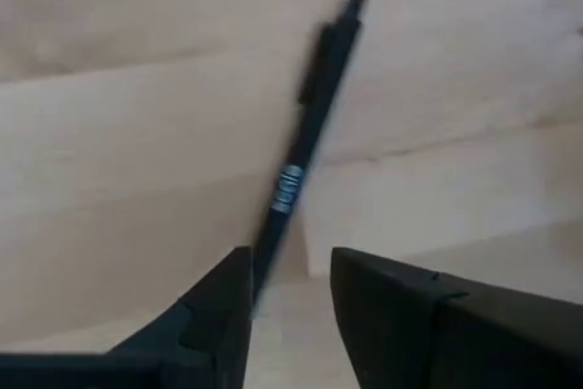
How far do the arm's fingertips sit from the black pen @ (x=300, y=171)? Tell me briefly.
The gap between the jaw tips and the black pen @ (x=300, y=171) is about 5.2 cm.
